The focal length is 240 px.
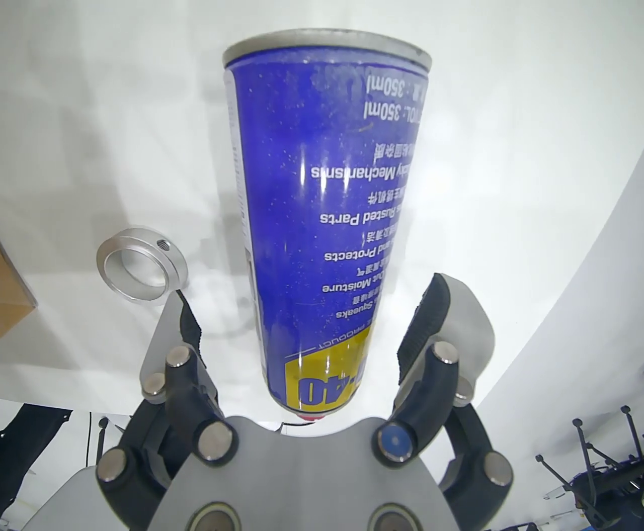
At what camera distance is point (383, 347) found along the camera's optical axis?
0.686ft

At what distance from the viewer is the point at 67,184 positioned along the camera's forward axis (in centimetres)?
12.8

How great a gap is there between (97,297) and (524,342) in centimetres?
34.7

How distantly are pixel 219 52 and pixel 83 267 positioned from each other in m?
0.158

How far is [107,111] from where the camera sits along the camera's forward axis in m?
0.111

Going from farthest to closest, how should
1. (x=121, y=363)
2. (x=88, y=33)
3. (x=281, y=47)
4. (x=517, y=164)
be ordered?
(x=121, y=363) → (x=517, y=164) → (x=88, y=33) → (x=281, y=47)

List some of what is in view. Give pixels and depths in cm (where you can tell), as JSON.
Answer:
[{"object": "silver metal ring", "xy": [141, 264]}, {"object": "blue cylindrical metal spray can", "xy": [322, 200], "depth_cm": 7.8}]

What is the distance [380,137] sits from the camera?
0.074 metres

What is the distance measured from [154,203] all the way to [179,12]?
0.300ft

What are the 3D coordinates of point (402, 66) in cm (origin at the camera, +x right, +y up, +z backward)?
(2.4, 5.6, -6.8)

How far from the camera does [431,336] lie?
78 millimetres

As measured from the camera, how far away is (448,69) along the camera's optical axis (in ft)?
0.354

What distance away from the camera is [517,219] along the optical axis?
0.490 feet

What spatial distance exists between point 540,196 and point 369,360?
0.173 meters

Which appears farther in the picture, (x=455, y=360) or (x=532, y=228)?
(x=532, y=228)

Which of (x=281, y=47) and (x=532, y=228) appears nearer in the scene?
(x=281, y=47)

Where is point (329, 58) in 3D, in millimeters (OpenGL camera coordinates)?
(3, 54, -63)

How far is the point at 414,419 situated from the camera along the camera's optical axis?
0.060m
